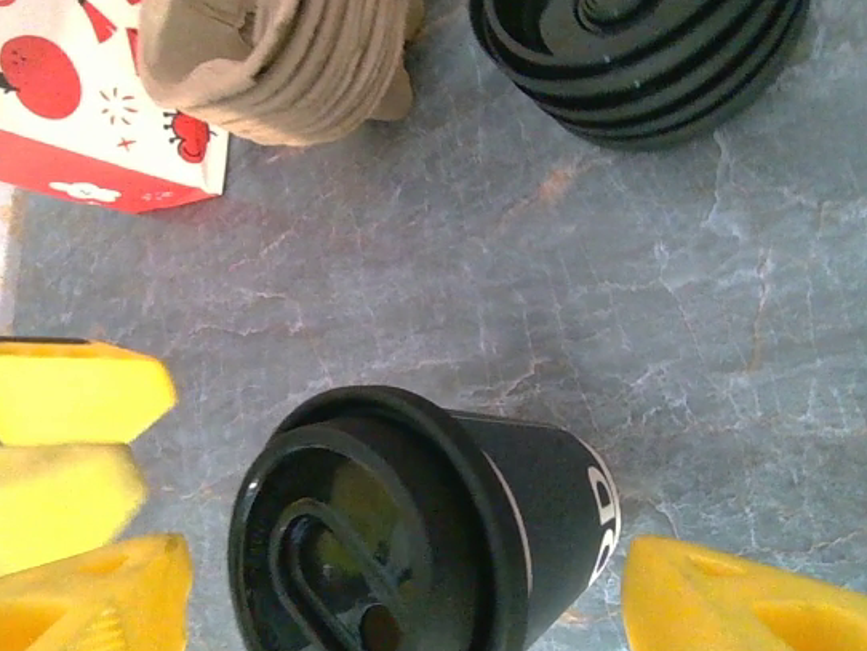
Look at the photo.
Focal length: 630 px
Question: Looking at a transparency of this image from the side where it reads correctly, is the red-patterned gift bag seen at (13, 87) to the left or right?
Answer: left

Question: To group a napkin with the red-patterned gift bag seen at (13, 87), which side of the photo, left or right, should it be placed on?
Answer: left

